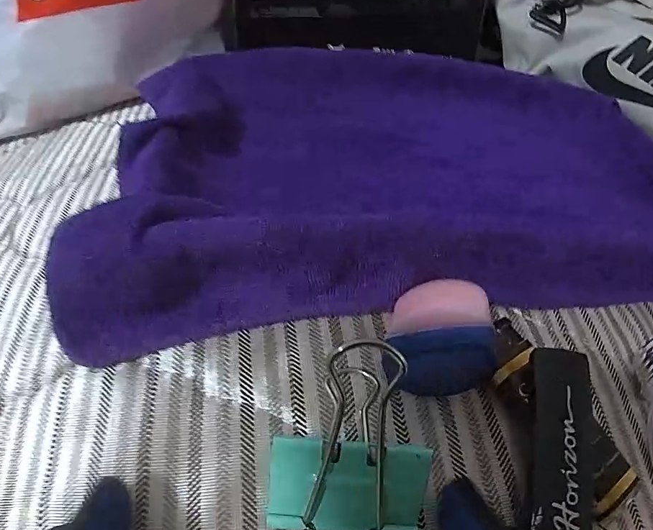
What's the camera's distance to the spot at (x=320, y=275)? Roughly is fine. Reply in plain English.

The camera is separated from the spot at (x=320, y=275) by 14 cm.

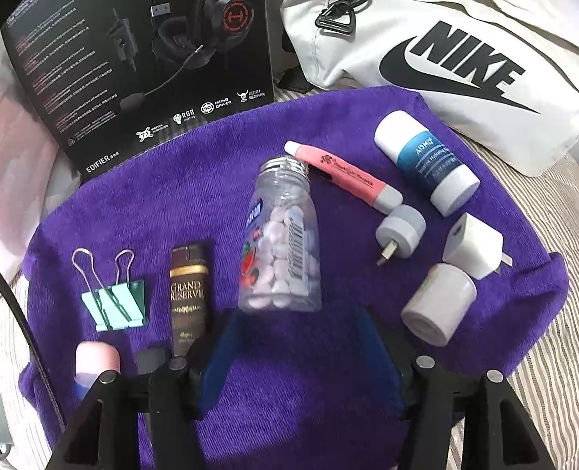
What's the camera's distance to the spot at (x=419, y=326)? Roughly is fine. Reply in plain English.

The camera is separated from the spot at (x=419, y=326) by 10 cm.

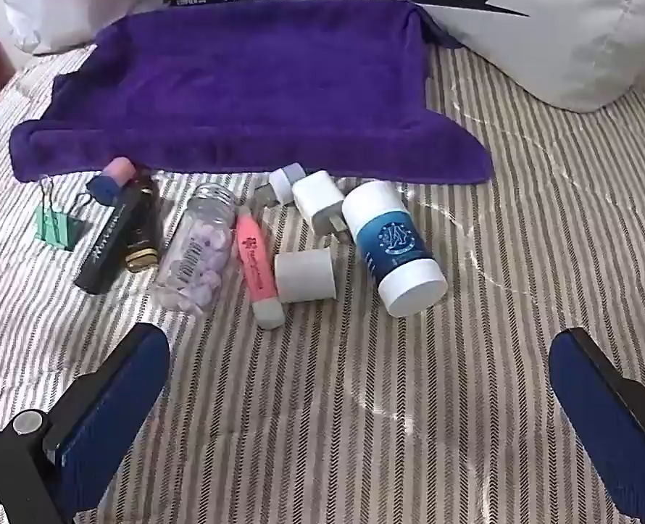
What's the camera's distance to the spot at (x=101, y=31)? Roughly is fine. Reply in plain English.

The camera is separated from the spot at (x=101, y=31) by 42 cm.

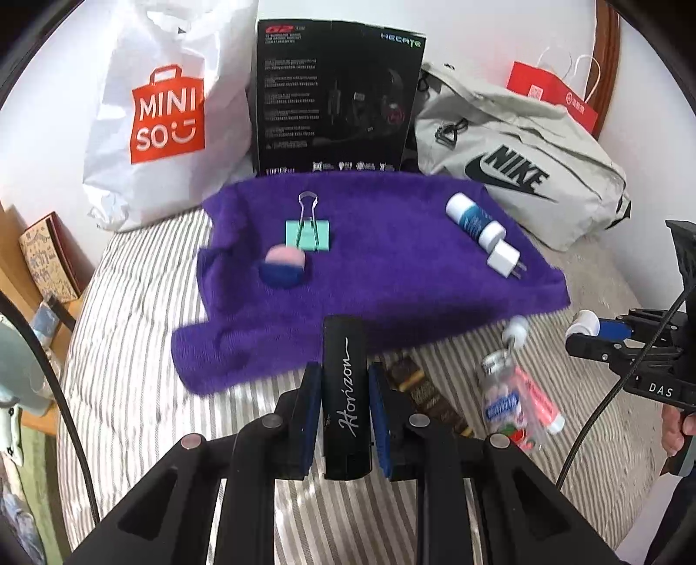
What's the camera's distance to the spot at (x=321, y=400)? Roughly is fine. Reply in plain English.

The camera is separated from the spot at (x=321, y=400) by 11 cm.

